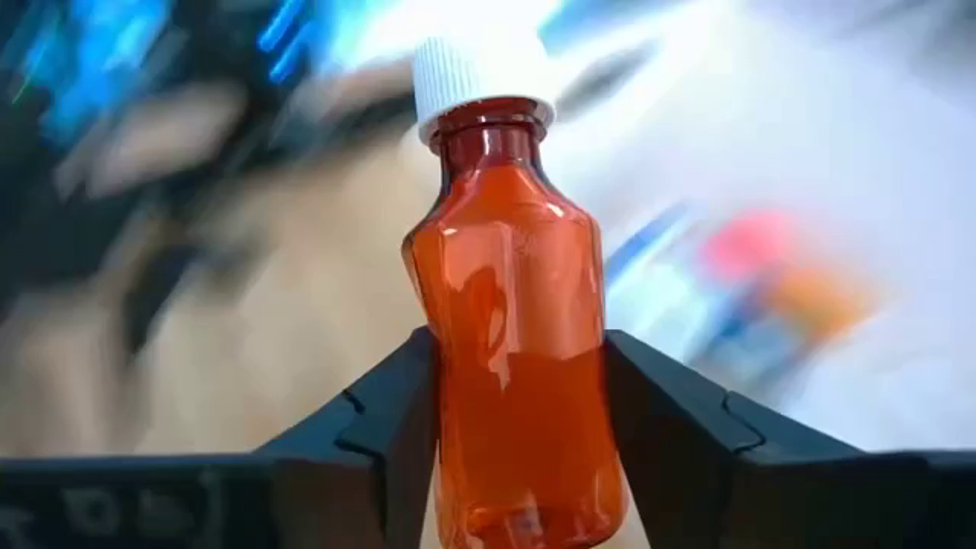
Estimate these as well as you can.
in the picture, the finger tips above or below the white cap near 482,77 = below
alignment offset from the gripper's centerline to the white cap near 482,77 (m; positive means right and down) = [-0.011, -0.058]
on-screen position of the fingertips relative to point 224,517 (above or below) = above
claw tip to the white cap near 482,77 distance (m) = 0.060
